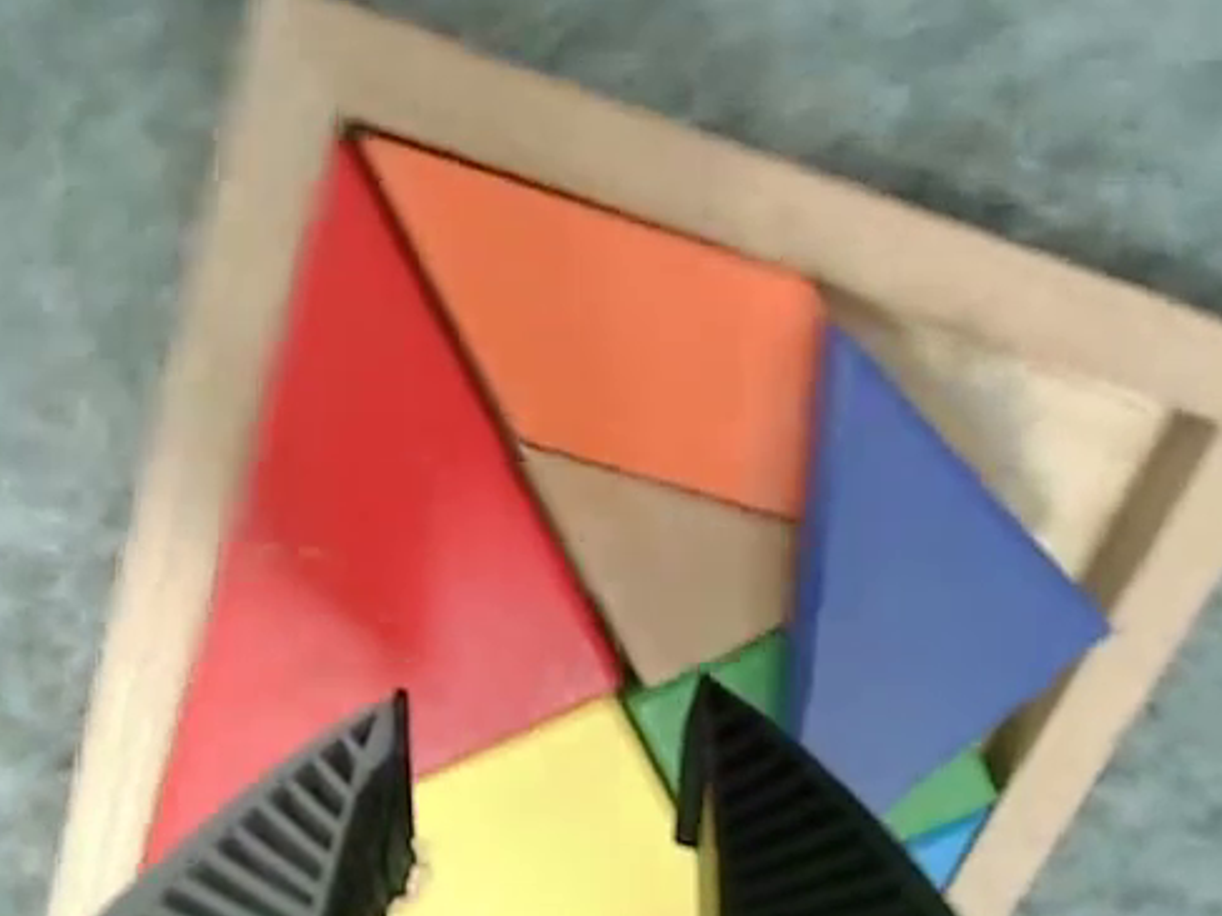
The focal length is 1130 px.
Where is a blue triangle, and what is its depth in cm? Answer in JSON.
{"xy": [932, 621], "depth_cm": 12.9}
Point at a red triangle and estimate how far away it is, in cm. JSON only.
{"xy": [392, 558], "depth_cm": 12.9}
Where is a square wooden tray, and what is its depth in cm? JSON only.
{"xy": [1132, 420], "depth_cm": 13.2}
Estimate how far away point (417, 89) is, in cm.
11.1
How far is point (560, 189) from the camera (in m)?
0.12
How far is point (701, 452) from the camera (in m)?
0.12
